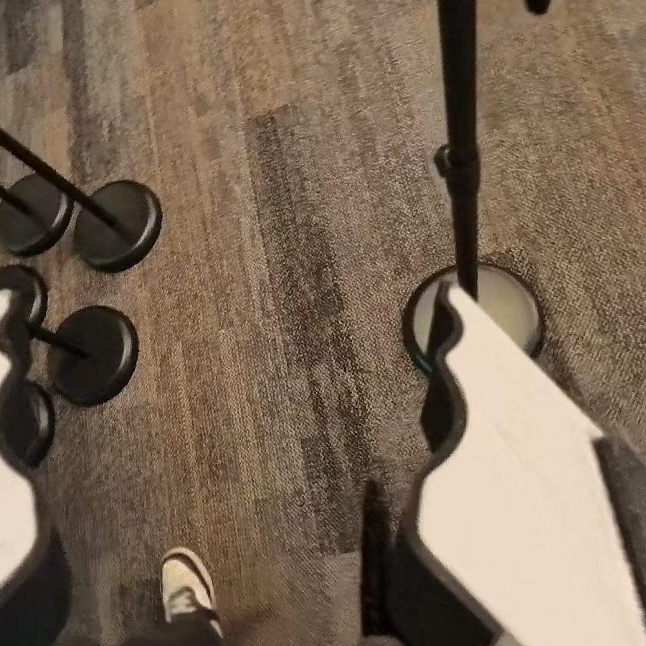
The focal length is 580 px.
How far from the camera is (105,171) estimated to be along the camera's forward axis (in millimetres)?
1473

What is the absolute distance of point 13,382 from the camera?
90 mm

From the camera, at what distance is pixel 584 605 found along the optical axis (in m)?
0.069

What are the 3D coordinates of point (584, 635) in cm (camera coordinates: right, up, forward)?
(2.7, -3.3, 6.5)

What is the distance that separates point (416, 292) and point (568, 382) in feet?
0.994

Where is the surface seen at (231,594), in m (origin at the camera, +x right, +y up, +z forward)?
(-0.193, -0.533, 1.103)

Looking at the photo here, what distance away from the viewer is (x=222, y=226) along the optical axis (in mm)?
1338

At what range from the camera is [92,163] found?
1490mm

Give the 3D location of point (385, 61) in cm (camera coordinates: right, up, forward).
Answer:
(11.8, 58.6, 135.3)

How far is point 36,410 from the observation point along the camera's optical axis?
128.2 centimetres

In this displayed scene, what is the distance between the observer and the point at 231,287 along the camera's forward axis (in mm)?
1291

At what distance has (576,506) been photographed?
81 mm

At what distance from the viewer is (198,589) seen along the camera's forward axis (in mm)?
1078
